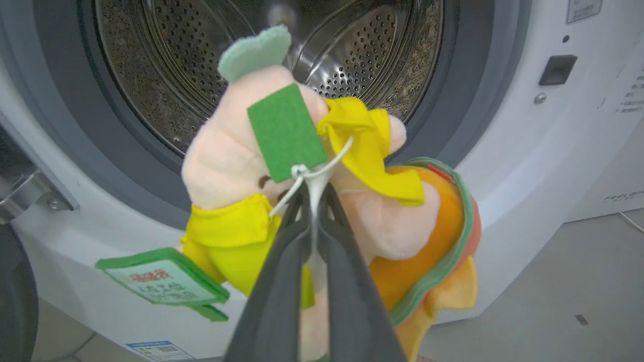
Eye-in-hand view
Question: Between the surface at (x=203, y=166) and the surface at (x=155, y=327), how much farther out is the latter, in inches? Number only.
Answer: 9.0

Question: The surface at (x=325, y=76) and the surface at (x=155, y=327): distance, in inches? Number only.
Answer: 21.4

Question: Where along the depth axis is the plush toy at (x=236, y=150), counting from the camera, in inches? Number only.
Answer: 3.8

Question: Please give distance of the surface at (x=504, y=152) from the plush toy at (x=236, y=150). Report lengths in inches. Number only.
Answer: 9.4

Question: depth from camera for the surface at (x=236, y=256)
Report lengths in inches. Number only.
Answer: 3.9

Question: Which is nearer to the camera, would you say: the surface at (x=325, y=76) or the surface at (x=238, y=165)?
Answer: surface at (x=238, y=165)

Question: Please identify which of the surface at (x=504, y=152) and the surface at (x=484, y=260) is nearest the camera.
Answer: surface at (x=504, y=152)

